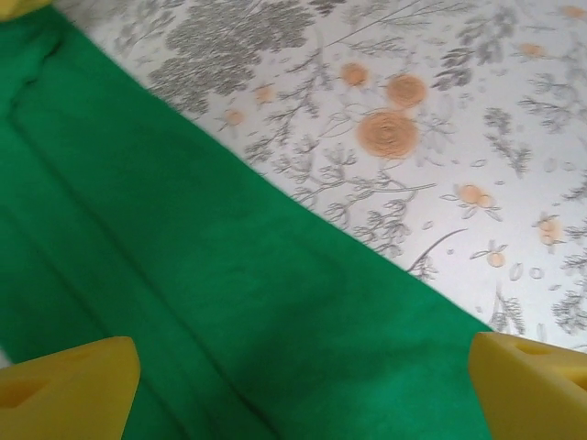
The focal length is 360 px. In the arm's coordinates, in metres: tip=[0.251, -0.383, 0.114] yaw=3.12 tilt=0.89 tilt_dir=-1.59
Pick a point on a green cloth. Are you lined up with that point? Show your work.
Green cloth: at (271, 327)
Where the gripper would land if it went straight down: (306, 368)
Error right in the image ≈ -0.017 m
Error up in the image ≈ 0.020 m
Image right, in the arm's axes = (cos(yaw), sin(yaw)) = (cos(3.12), sin(3.12)) = (-1.000, 0.022)
Image up, in the arm's axes = (-sin(yaw), cos(yaw)) = (-0.022, -1.000)
Move = error right · image right + error up · image up = -0.017 · (-1.000, 0.022) + 0.020 · (-0.022, -1.000) = (0.017, -0.020) m
New position = tip + move = (0.251, -0.383) + (0.017, -0.020) = (0.268, -0.403) m
Distance to move = √(0.017² + (-0.020)²) = 0.026 m
Lined up (within 0.02 m)? 0.026 ≥ 0.02, so no
